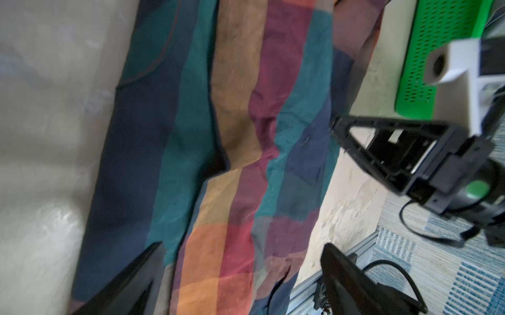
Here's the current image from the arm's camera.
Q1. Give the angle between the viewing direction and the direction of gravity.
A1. 43 degrees

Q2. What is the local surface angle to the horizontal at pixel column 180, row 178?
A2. 4 degrees

